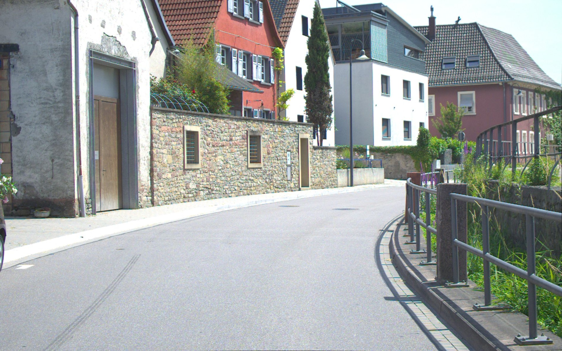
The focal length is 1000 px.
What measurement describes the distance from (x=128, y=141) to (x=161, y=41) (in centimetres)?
356

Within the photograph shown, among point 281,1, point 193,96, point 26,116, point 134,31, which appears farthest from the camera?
point 281,1

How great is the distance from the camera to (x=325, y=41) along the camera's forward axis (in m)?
46.2

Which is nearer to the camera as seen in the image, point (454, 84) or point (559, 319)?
point (559, 319)

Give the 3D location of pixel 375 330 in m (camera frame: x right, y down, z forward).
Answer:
(0.87, 1.42, 9.05)

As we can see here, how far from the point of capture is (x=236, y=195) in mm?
35835

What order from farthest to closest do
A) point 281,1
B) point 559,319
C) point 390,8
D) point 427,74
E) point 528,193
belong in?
point 427,74 > point 390,8 > point 281,1 > point 528,193 > point 559,319

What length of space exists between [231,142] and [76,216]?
38.7 ft

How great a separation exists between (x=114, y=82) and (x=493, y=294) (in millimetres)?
19094

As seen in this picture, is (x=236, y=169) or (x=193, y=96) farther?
(x=236, y=169)

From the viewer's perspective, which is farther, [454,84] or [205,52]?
[454,84]

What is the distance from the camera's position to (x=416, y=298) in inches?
448

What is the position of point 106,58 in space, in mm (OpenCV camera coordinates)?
(-4517, -2935, 26184)

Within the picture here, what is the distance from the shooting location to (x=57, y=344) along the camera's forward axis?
27.1 feet

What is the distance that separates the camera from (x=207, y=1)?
1654 inches

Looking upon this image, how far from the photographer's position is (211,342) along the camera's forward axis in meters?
8.46

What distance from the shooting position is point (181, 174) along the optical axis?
3128 centimetres

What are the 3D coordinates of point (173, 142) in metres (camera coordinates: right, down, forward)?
(-3.24, -0.92, 30.81)

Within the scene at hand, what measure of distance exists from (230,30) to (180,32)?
2.10 meters

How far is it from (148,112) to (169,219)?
5.26 metres

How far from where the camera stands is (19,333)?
8871 millimetres

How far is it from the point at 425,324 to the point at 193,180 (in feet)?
76.1

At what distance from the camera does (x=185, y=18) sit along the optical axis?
41.7 meters
